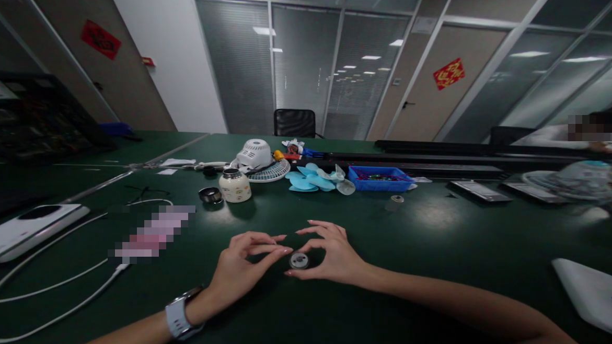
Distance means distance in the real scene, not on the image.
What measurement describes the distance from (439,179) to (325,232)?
648mm

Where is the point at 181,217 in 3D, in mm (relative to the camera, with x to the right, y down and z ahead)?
(-301, 145, 387)

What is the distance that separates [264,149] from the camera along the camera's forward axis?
55.0 cm

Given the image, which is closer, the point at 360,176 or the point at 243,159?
the point at 243,159

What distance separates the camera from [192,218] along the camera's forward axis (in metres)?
0.406

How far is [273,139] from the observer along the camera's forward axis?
1600 mm

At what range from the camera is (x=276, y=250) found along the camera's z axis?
0.792 feet

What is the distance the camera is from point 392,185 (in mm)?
554

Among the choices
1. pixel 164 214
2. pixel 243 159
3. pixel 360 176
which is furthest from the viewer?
pixel 360 176

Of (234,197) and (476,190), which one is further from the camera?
(476,190)

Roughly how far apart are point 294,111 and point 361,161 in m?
1.287

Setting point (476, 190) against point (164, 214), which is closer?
point (164, 214)

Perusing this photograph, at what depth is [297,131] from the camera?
5.816 ft

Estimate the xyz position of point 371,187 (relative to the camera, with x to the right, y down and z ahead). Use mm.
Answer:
(223, 70, 554)

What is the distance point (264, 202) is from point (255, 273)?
281mm

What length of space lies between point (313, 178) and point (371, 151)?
2.045 feet

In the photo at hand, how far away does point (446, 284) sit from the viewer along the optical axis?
230mm

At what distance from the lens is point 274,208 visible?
1.485ft

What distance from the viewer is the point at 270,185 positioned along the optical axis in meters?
0.559

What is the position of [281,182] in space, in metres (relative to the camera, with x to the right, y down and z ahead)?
(-0.086, 0.050, 0.575)

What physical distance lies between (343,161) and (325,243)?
0.483m

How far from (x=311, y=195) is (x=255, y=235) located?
0.302 m

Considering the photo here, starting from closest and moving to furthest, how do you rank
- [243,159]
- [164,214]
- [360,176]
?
[164,214], [243,159], [360,176]
